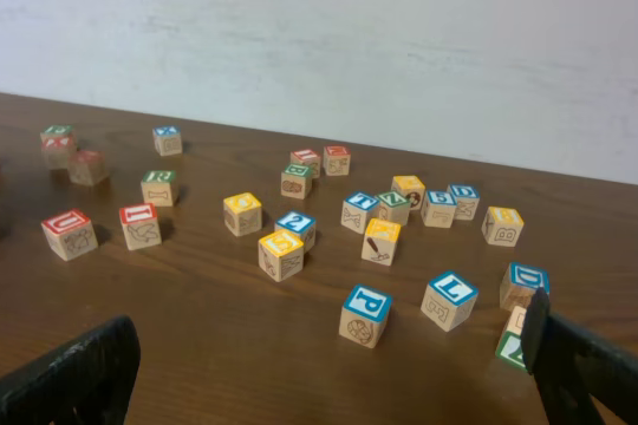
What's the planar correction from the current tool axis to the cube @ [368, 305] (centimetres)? 2.9 centimetres to the right, 11.2 centimetres down
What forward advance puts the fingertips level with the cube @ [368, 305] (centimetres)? approx. 16.0 centimetres
